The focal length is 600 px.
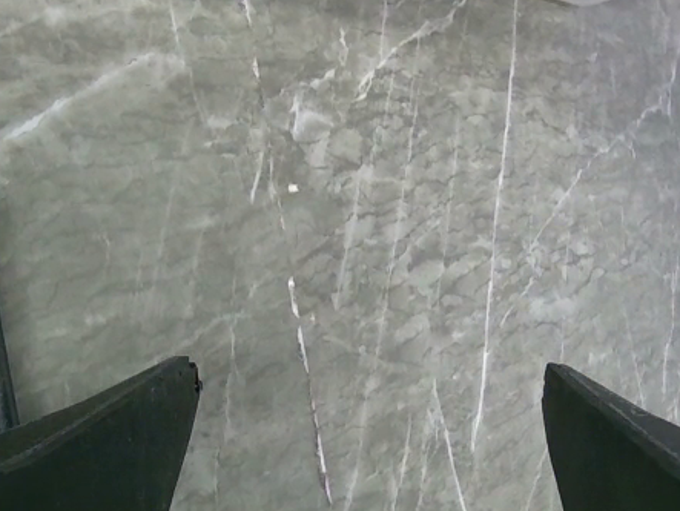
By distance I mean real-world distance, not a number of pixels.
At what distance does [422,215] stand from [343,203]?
0.053m

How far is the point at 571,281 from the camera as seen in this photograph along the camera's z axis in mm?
403

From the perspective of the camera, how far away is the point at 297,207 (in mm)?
286

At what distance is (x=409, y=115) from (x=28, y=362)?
0.730 ft

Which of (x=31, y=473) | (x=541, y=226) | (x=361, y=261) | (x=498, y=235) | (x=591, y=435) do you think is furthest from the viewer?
(x=541, y=226)

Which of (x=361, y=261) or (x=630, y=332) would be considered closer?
(x=361, y=261)

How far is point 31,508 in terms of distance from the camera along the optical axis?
0.083m

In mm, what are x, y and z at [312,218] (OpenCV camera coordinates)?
(-13, -17, 290)

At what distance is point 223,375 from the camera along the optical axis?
9.92 inches

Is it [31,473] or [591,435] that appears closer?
[31,473]

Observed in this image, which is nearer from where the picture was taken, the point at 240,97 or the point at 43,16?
the point at 43,16

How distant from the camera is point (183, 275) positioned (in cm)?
24.9

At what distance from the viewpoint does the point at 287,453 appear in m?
0.262

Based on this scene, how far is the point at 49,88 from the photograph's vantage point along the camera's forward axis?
23.3cm

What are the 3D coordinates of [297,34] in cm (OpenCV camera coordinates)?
(-2.0, -10.6, 30.2)

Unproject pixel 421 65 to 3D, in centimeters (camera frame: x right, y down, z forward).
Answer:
(4.7, -10.8, 34.9)

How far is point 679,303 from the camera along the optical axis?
0.490 metres

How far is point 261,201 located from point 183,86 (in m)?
0.057

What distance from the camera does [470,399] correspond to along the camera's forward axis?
33.0 cm

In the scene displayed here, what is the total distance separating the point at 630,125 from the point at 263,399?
39.0 centimetres

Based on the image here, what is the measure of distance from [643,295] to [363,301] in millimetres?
279

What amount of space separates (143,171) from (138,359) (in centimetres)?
7.4

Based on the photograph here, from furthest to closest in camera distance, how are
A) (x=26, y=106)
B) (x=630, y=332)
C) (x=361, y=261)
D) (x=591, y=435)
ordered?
(x=630, y=332) → (x=361, y=261) → (x=26, y=106) → (x=591, y=435)
